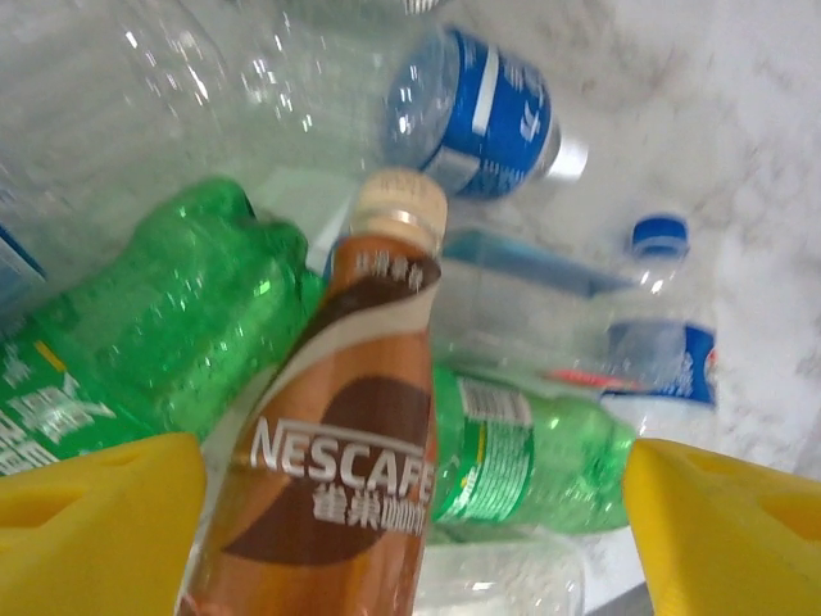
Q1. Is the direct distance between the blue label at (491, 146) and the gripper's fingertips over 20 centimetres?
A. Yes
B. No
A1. B. No

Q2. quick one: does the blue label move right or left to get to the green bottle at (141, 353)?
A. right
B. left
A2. B. left

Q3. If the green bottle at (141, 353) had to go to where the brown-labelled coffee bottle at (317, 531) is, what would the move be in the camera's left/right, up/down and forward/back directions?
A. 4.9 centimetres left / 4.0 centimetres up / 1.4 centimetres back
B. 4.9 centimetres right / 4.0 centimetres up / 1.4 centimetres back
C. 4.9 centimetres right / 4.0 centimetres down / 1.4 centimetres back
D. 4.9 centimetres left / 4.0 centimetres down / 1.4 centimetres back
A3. C. 4.9 centimetres right / 4.0 centimetres down / 1.4 centimetres back

